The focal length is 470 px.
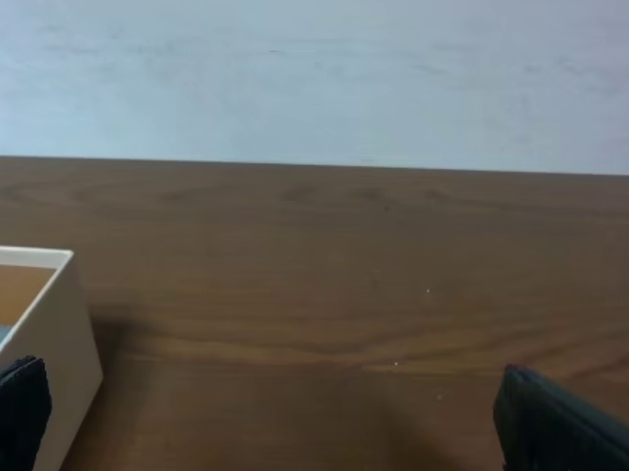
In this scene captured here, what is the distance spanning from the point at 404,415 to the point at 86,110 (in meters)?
0.505

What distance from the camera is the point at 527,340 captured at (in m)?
0.366

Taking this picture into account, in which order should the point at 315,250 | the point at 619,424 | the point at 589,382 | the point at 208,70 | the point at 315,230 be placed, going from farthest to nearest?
the point at 208,70
the point at 315,230
the point at 315,250
the point at 589,382
the point at 619,424

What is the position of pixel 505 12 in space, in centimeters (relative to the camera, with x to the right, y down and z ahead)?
(20.3, -23.9, 51.9)

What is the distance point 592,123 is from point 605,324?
30.7cm

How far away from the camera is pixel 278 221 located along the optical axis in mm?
487

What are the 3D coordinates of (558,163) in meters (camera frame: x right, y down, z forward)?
(0.304, -0.090, 0.620)

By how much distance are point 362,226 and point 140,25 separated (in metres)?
0.335

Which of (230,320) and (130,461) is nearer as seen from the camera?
(130,461)

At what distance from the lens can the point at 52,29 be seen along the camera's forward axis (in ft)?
1.660

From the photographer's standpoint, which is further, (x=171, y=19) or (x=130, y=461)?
(x=171, y=19)

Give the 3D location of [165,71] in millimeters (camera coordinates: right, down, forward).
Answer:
(-177, -194, 536)

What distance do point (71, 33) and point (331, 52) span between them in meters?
0.301

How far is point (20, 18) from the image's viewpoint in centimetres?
49.7

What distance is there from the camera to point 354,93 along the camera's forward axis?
55.9cm

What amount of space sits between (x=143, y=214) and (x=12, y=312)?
0.759ft

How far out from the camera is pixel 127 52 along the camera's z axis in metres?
0.523

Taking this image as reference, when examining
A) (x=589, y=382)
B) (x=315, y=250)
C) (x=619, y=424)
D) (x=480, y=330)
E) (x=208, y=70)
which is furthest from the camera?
(x=208, y=70)

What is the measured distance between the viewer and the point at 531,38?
53.5cm

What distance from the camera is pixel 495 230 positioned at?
50.3 centimetres

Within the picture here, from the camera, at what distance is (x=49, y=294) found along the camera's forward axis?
0.719 ft

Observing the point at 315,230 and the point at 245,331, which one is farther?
the point at 315,230

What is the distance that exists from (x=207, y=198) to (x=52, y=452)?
0.327 metres
